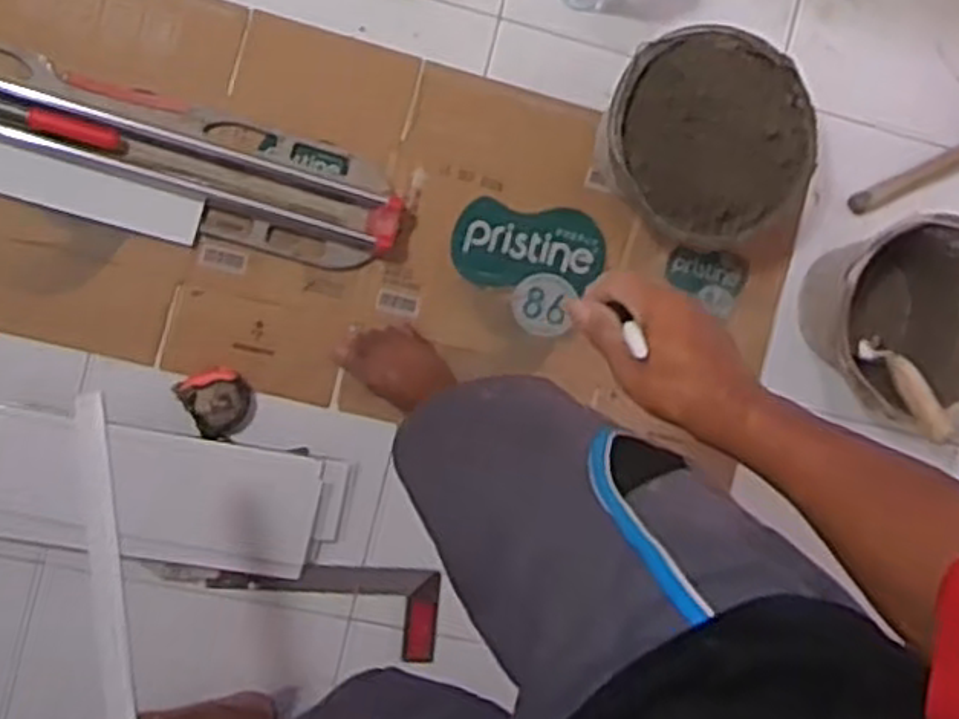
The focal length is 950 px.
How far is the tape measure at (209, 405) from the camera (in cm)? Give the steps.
Endpoints: (189, 376), (229, 440)
Physical span ≈ 9.4 cm
Apparent span = √((229 − 189)² + (440 − 376)²) = 75 px
Distance from the camera = focal length × physical span / apparent span = 950 × 9.4 / 75 = 119.1 cm
